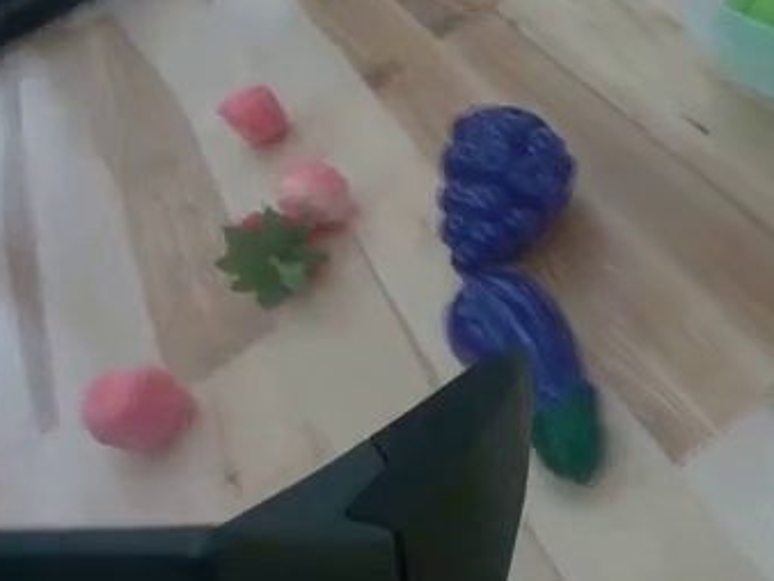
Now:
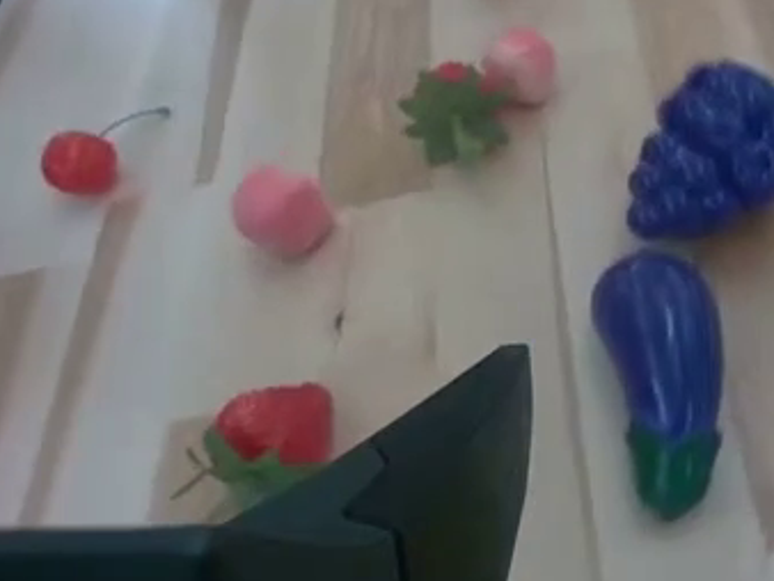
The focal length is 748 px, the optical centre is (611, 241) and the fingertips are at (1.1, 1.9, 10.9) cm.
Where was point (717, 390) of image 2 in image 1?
[577, 356]
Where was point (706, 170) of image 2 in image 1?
[495, 195]
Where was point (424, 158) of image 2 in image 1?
[260, 307]
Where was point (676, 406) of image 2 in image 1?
[546, 385]
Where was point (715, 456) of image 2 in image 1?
[597, 409]
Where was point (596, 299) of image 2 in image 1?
[451, 336]
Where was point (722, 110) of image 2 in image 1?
[487, 143]
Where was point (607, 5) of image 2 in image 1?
[375, 124]
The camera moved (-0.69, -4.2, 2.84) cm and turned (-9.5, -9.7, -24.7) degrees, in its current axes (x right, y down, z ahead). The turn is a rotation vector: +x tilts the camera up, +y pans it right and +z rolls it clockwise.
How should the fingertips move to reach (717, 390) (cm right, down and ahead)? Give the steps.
Match in image 1: (577, 356)
Lens distortion: small
With the camera's turn undone = (577, 356) rotated by (9.5, 9.7, 24.7) degrees = (682, 237)
Shift in y = 237 - 390 = -153 px
Pixels from centre = 237 - 241 = -4 px
Depth = (focal length * move down - pixels from centre * move ahead) / shift = (748 * (-4.2) - (-4) * 2.84) / (-153) = (-3141.6 - (-11.36)) / (-153) = -3130.24 / (-153) = 20.5 cm
Right of the camera = (x - centre x) * depth / focal length = (717 - 611) * 20.5 / 748 = 2.9 cm
Down from the camera = (y - centre y) * depth / focal length = (390 - 241) * 20.5 / 748 = 4.1 cm
From the fingertips = (right, down, depth) - fingertips = (2.9, 4.1, 20.5) - (1.1, 1.9, 10.9) = (1.8, 2.2, 9.6) cm
Would the fingertips close on that exact spot? no
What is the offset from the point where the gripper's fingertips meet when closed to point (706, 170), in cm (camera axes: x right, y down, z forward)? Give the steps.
Match in image 1: (495, 195)
Lens distortion: small
With the camera's turn undone = (495, 195) rotated by (9.5, 9.7, 24.7) degrees = (675, 54)
Shift in y = 54 - 170 = -116 px
Pixels from centre = 54 - 241 = -187 px
Depth = (focal length * move down - pixels from centre * move ahead) / shift = (748 * (-4.2) - (-187) * 2.84) / (-116) = (-3141.6 - (-531.08)) / (-116) = -2610.52 / (-116) = 22.5 cm
Right of the camera = (x - centre x) * depth / focal length = (706 - 611) * 22.5 / 748 = 2.9 cm
Down from the camera = (y - centre y) * depth / focal length = (170 - 241) * 22.5 / 748 = -2.1 cm
From the fingertips = (right, down, depth) - fingertips = (2.9, -2.1, 22.5) - (1.1, 1.9, 10.9) = (1.8, -4.0, 11.6) cm
Would the fingertips close on that exact spot? no
